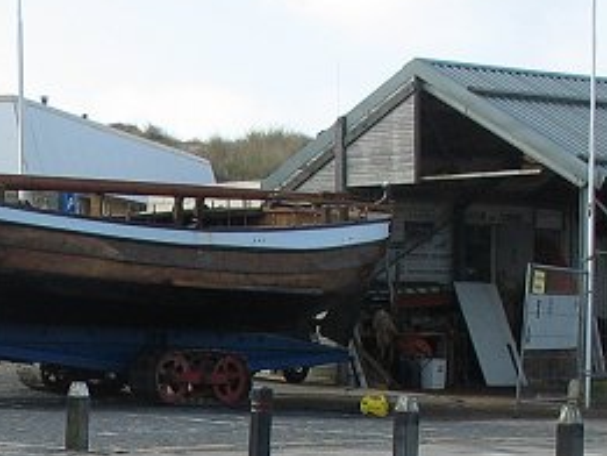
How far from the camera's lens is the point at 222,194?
2796cm

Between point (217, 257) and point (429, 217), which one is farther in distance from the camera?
point (429, 217)

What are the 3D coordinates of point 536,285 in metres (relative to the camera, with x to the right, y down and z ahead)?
(3.31, 0.81, 29.81)

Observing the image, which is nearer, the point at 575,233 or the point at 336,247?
the point at 336,247

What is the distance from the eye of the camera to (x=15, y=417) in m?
24.9

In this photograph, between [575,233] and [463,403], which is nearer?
[463,403]

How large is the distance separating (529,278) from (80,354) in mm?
6906

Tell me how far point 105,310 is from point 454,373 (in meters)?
8.03

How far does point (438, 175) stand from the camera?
3192cm

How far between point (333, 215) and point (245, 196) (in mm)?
1754

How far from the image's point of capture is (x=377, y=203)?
29.7 metres

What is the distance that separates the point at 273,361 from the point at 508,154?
6.45 meters

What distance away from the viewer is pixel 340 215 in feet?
96.8

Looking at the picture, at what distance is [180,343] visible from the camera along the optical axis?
28144mm

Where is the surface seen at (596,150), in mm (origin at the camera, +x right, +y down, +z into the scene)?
(4158, -1127, 29726)

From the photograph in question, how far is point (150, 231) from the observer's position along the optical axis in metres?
26.9

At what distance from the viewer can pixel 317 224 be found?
94.6 feet

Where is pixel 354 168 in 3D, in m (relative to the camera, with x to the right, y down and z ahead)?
(0.79, -0.93, 31.95)

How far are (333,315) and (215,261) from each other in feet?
10.6

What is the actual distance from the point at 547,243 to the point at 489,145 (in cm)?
282

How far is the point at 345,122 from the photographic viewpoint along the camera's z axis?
3171 centimetres
